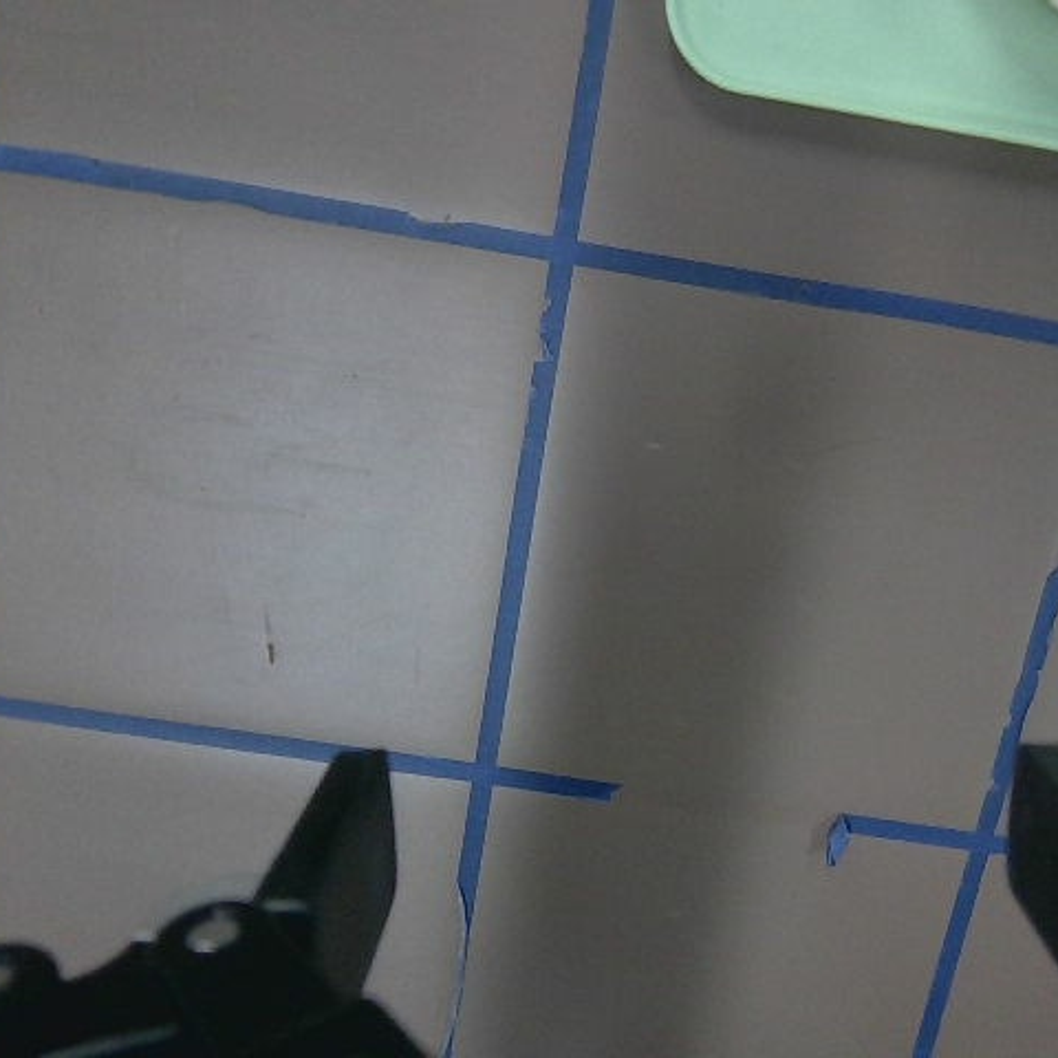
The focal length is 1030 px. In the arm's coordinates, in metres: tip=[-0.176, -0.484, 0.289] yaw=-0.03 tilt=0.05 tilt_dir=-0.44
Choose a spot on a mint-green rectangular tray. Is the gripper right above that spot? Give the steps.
Mint-green rectangular tray: pixel (1010, 71)
Where the gripper would land: (637, 467)
Offset right in the picture: about 0.146 m
Offset up in the picture: about 0.153 m
Picture right, in the arm's axes = (cos(yaw), sin(yaw)) = (cos(-0.03), sin(-0.03)) = (1.000, -0.030)
Picture up, in the arm's axes = (-sin(yaw), cos(yaw)) = (0.030, 1.000)
Move = offset right * picture right + offset up * picture up = 0.146 * (1.000, -0.030) + 0.153 * (0.030, 1.000) = (0.151, 0.149) m
Goal = tip + move = (-0.176, -0.484) + (0.151, 0.149) = (-0.025, -0.335) m
Length of the move = sqrt(0.151^2 + 0.149^2) = 0.212 m
Lined up (within 0.02 m)? 0.212 >= 0.02, so no
